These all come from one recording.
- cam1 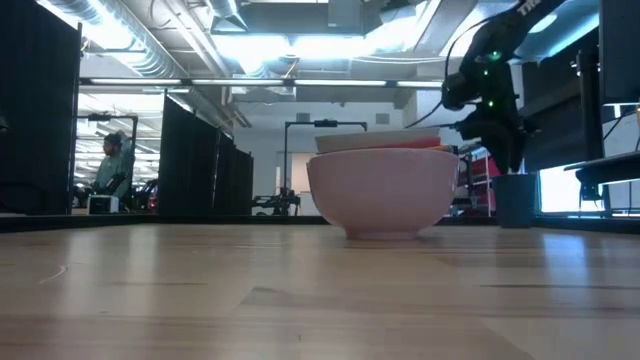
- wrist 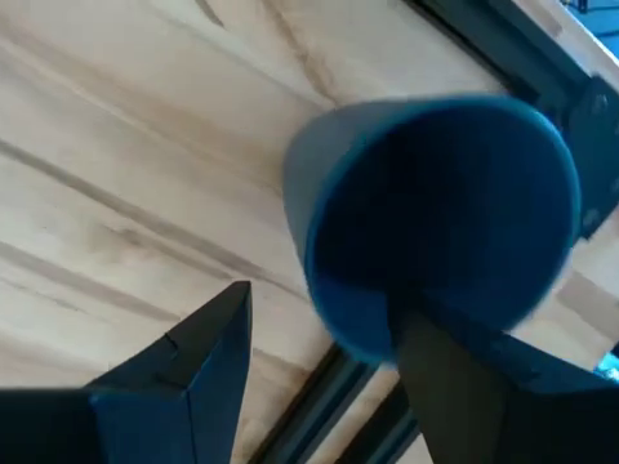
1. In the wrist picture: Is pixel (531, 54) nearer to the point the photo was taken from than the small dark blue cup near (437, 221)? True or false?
False
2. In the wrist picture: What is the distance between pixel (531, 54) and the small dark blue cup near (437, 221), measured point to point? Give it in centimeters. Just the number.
9.7
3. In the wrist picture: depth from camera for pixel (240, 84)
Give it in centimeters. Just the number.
18.1
